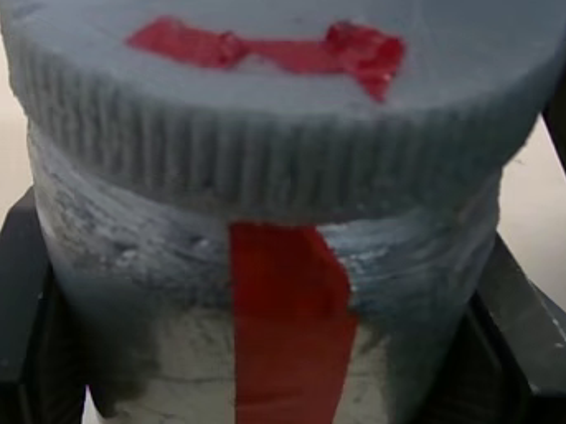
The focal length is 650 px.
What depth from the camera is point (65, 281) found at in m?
0.063

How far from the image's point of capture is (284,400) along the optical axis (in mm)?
63

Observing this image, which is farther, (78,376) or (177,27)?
(78,376)

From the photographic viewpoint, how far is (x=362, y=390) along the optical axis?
65 millimetres

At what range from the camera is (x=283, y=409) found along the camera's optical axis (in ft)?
0.211

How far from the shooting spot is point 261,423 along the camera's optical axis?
0.214 feet

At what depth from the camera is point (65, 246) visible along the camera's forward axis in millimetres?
59

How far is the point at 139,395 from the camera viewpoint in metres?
0.066

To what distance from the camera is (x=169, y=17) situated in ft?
0.171

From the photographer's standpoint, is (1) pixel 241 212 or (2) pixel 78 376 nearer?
(1) pixel 241 212

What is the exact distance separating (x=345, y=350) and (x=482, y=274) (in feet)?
0.064

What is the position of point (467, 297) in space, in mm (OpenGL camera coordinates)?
(18, -8, -67)

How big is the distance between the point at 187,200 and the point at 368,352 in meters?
0.023

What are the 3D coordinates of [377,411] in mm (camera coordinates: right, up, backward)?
(9, -20, -69)

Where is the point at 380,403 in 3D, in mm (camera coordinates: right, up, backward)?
(9, -19, -68)

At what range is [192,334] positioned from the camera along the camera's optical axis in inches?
2.29

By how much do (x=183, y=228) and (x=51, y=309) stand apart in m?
0.020

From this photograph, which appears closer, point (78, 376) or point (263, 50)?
point (263, 50)
